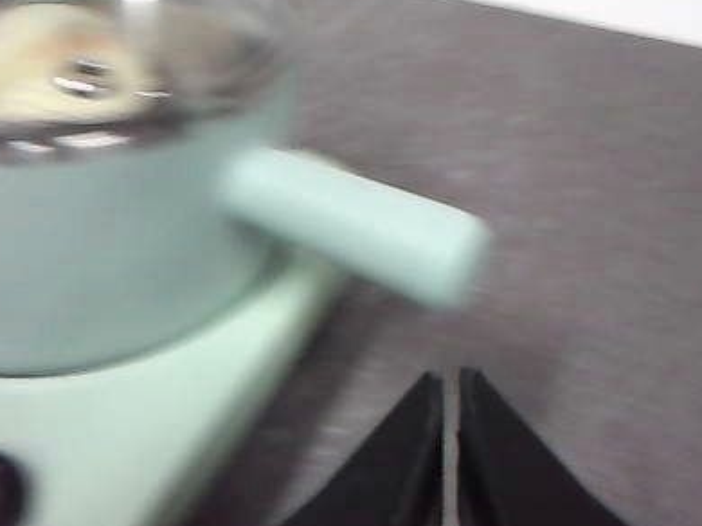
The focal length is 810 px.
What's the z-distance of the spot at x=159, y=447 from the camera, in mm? About 253 mm.
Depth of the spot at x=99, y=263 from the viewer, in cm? About 25.3 cm from the camera.
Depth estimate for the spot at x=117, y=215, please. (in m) Close to 0.245 m.
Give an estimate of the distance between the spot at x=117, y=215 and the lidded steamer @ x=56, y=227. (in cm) That's roughly 1.6 cm.
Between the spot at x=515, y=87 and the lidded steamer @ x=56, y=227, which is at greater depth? My answer is the spot at x=515, y=87.
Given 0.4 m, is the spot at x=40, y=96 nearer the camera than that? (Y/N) Y.
